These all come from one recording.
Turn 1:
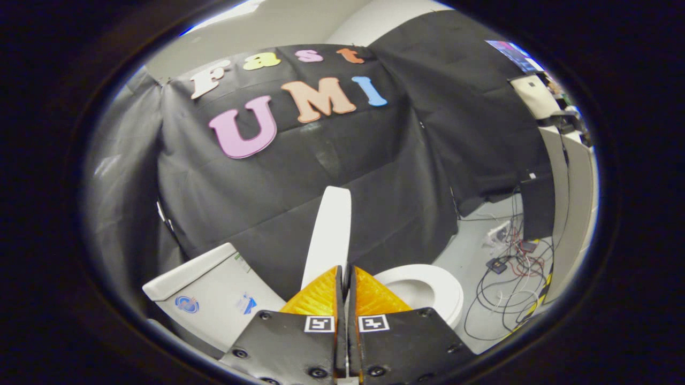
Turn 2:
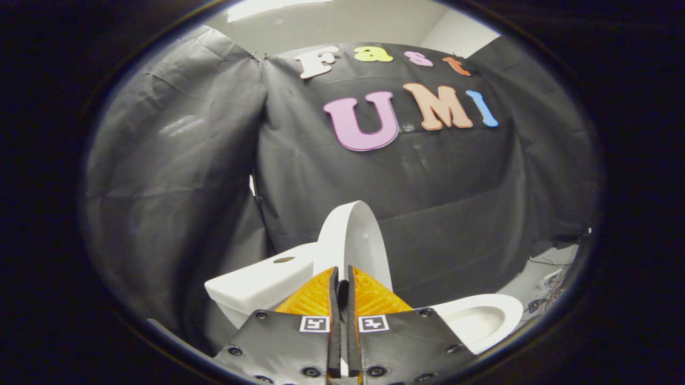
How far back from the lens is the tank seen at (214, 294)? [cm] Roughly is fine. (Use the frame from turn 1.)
22
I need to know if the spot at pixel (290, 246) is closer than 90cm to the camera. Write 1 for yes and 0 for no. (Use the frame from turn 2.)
1
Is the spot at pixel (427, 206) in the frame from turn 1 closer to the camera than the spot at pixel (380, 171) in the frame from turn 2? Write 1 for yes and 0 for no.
0
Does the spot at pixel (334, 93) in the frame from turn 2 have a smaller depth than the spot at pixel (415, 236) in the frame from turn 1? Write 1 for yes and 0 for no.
1
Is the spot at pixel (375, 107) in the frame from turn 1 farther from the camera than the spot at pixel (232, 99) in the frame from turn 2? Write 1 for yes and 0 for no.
1
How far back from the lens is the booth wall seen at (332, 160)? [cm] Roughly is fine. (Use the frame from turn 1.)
77
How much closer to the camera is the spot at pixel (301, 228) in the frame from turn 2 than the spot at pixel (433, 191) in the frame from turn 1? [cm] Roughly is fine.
34
